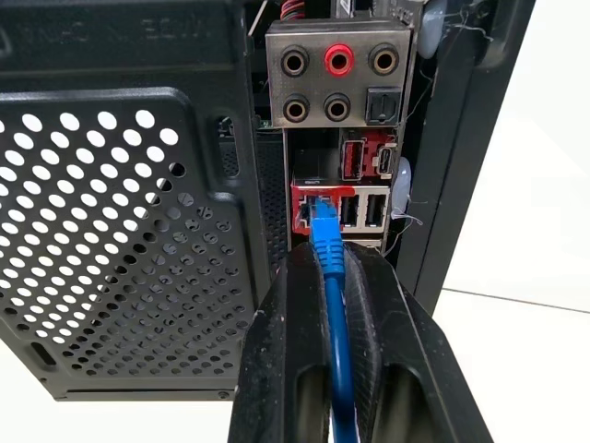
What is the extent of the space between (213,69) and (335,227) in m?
0.052

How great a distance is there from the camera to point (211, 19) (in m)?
0.085

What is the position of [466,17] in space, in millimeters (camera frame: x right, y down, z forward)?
(41, -48, 85)

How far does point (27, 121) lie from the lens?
0.321 ft

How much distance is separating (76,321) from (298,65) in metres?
0.137

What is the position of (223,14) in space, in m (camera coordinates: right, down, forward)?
(-0.016, -0.049, 0.085)

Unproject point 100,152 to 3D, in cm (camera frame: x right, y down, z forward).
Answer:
(-5.5, -2.0, 10.4)

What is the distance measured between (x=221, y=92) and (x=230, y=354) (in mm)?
120

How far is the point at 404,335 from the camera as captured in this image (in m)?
0.062

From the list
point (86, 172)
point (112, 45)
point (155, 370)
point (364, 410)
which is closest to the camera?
point (364, 410)

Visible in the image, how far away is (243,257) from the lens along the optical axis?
0.430 feet

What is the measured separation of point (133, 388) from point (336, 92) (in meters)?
0.175

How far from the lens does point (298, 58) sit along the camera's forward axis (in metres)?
0.094

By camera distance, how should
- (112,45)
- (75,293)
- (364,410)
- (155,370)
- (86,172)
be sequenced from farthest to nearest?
(155,370)
(75,293)
(86,172)
(112,45)
(364,410)

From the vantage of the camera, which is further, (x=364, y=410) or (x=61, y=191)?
(x=61, y=191)

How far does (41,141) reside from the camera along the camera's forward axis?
10.2cm

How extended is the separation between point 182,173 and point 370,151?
0.058 metres

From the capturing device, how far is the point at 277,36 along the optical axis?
8.9 cm

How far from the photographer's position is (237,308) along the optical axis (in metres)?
0.149

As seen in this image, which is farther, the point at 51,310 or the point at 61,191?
the point at 51,310

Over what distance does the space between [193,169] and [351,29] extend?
0.058m

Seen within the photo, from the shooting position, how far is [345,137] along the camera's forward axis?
107mm
